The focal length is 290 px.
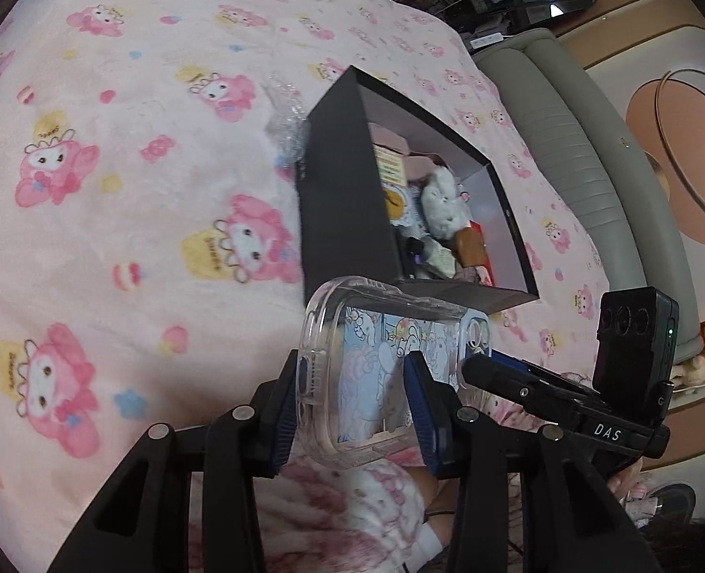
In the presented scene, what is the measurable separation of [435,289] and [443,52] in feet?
3.275

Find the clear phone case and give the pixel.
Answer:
(380,368)

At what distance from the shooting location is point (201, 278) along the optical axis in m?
0.196

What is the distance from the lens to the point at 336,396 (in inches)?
4.19

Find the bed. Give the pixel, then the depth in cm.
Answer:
(118, 240), 16.0 cm

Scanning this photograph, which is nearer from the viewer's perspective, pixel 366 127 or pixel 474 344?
pixel 474 344

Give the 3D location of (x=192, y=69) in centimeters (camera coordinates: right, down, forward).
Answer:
(-18.3, -24.7, 22.7)

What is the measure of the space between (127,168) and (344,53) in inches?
18.26

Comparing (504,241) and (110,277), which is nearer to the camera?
(110,277)

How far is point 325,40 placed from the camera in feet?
1.315

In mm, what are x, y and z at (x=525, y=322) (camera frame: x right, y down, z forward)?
(317, 66, 470)

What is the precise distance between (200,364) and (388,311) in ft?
0.440

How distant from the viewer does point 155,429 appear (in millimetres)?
64

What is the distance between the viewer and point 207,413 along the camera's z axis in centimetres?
16.7

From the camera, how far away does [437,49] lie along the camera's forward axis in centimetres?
73.5

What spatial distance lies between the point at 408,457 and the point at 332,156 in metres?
0.295

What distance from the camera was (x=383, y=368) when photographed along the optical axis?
4.84 inches

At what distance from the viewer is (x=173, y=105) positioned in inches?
8.13

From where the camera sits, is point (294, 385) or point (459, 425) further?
point (294, 385)

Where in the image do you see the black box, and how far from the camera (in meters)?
(341, 201), 0.227 meters
